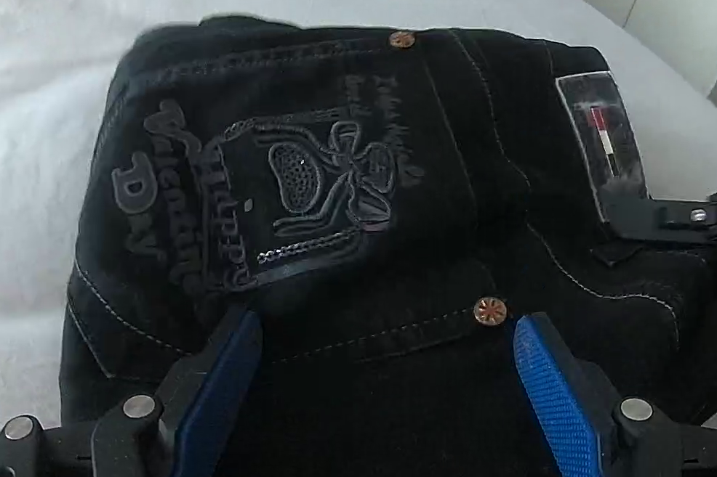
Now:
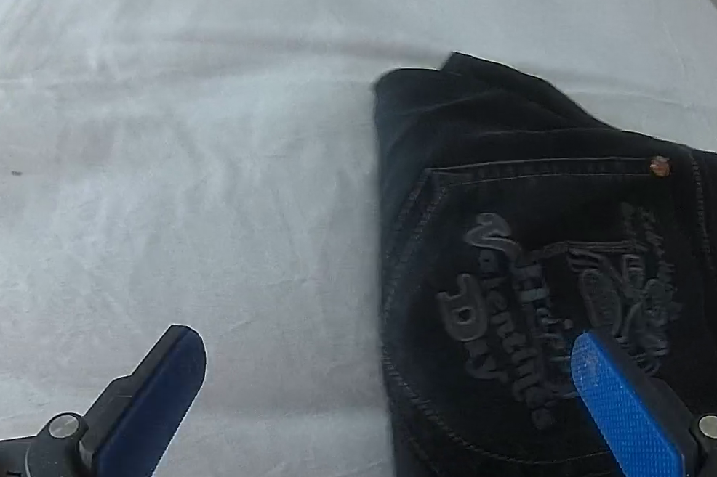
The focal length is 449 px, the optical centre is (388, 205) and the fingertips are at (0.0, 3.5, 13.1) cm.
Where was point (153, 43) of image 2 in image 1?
out of view
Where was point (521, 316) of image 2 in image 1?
[195, 198]
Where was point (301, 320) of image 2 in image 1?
[29, 232]
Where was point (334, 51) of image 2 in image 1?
[113, 58]
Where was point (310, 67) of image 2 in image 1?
[93, 73]
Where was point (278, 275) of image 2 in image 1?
[21, 203]
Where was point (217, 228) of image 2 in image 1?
out of view
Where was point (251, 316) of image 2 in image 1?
out of view
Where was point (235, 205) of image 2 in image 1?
[7, 165]
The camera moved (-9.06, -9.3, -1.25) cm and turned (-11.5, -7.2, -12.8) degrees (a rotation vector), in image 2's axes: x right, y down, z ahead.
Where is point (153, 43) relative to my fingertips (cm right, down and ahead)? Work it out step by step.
Same point in image 1: out of view, so can't triangulate
Estimated depth ≈ 22.6 cm
Right of the camera ≈ -13.8 cm
Down from the camera ≈ -9.5 cm
Offset = (right, down, depth) − fingertips = (-13.8, -9.5, 22.6) − (0.0, 3.5, 13.1) = (-13.8, -13.0, 9.5) cm
Between the fingers? no
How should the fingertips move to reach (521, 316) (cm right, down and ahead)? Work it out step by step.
Same point in image 1: (195, 198)
Lens distortion: small
With the camera's turn undone = (195, 198) rotated by (11.5, 7.2, 12.8) degrees = (270, 73)
Parallax in x = 270 − 521 = -251 px
Pixels from centre = 270 − 388 = -118 px
Depth = (focal length × move right − pixels from centre × move ahead) ÷ parallax = (449 × (-9.06) − (-118) × (-1.25)) ÷ (-251) = (-4067.94 − 147.5) ÷ (-251) = -4215.44 ÷ (-251) = 16.8 cm
Right of the camera ≈ 5.3 cm
Down from the camera ≈ 4.4 cm
Offset = (right, down, depth) − fingertips = (5.3, 4.4, 16.8) − (0.0, 3.5, 13.1) = (5.3, 0.9, 3.7) cm
Between the fingers? no
